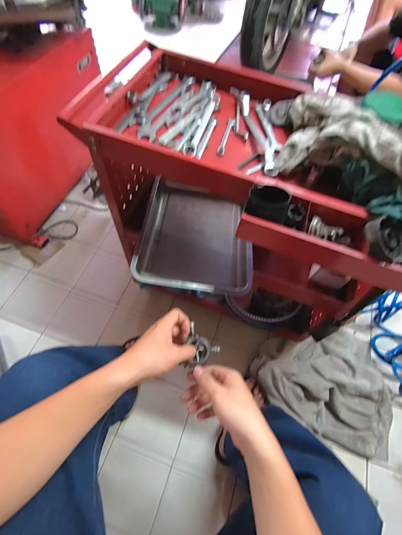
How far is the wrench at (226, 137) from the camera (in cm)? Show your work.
Edge pixels: (232, 118), (219, 156)
Physical size parallel to the image plane ~ 8.7 cm
Size in pixels = sqrt((232 - 219)**2 + (156 - 118)**2) = 40 px
Focal length ~ 270 px
Distance from the camera = focal length * physical size / size in pixels = 270 * 8.7 / 40 = 58.7 cm
